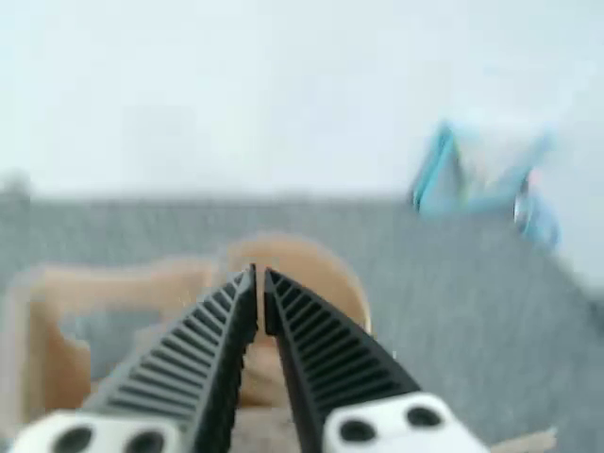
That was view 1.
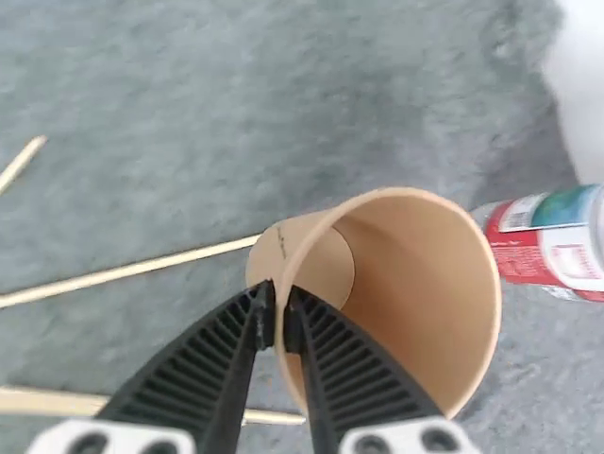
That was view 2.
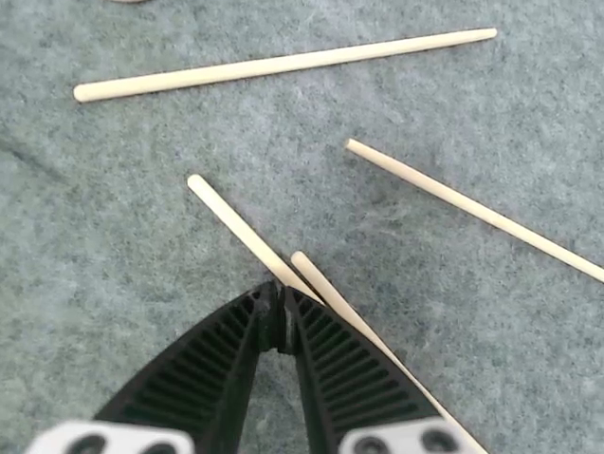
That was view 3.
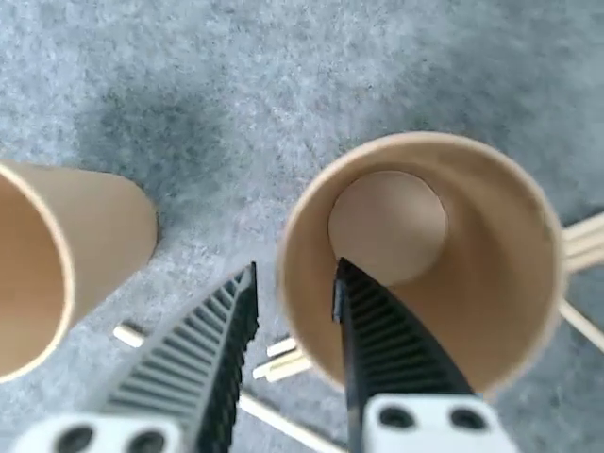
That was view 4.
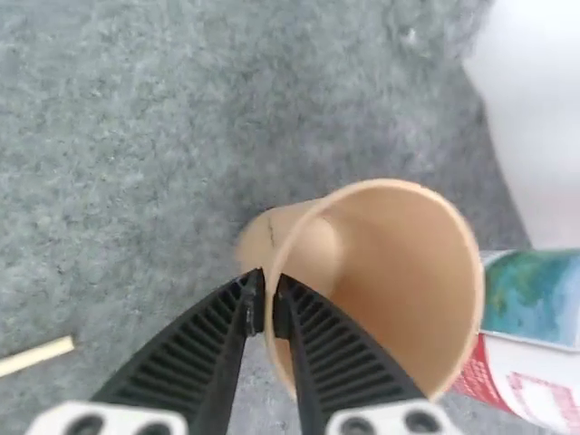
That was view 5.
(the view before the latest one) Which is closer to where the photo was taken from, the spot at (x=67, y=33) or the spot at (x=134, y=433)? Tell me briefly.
The closer one is the spot at (x=134, y=433).
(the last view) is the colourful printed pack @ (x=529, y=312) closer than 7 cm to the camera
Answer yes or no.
No
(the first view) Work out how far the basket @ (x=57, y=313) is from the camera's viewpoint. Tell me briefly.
18.9 cm, roughly.
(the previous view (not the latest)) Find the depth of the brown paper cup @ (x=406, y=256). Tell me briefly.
It's about 19.6 cm away.
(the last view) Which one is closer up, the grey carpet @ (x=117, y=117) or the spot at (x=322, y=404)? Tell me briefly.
Looks like the spot at (x=322, y=404).
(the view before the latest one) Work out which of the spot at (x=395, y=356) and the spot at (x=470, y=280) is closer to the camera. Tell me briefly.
The spot at (x=395, y=356), I think.
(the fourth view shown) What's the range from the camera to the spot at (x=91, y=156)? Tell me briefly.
20.5 cm from the camera.
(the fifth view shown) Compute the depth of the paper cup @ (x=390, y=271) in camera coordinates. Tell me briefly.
It's about 18.5 cm away.
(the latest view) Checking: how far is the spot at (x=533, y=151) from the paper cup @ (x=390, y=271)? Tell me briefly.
Around 13.6 cm, point to point.
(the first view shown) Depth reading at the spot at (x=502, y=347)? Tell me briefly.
The camera is 46.9 cm from the spot at (x=502, y=347).
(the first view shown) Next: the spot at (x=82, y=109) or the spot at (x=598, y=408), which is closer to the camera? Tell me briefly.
the spot at (x=82, y=109)
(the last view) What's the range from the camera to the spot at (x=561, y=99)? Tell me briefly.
I'd say 22.8 cm.
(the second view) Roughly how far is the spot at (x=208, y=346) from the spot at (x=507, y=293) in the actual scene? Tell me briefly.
Estimated: 31.0 cm.
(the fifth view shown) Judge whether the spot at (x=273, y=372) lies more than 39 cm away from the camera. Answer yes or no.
No
